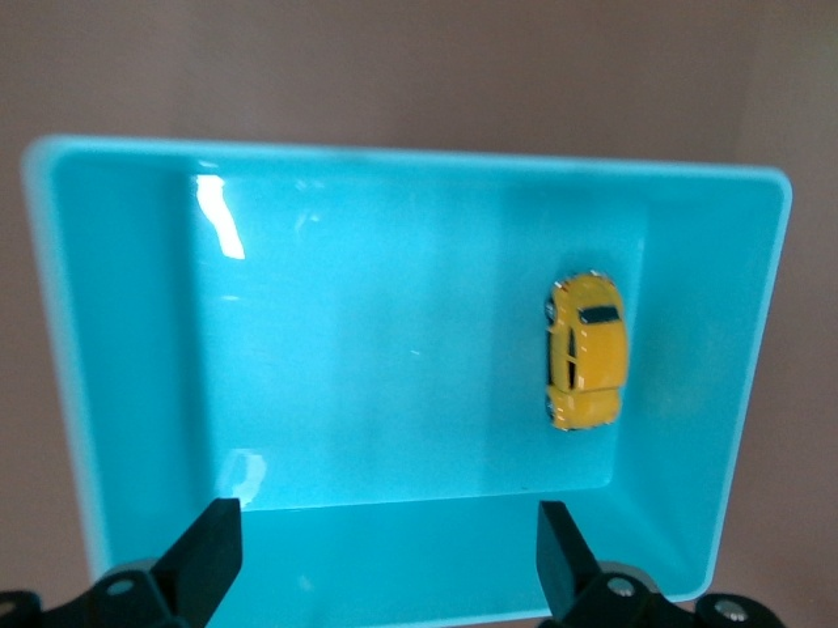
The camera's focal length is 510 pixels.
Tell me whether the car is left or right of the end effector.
right

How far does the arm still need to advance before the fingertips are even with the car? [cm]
14.0

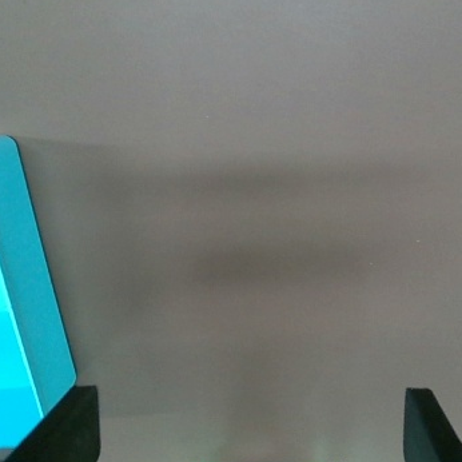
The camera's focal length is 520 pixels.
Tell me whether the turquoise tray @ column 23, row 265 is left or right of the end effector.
left

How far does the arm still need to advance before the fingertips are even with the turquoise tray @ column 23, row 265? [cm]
35.3

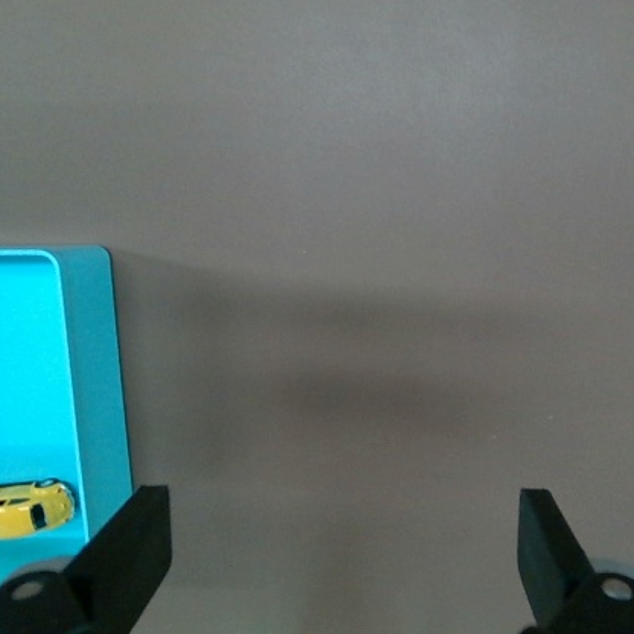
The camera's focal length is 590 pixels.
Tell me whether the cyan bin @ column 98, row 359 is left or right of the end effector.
left

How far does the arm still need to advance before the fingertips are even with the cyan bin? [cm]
34.4

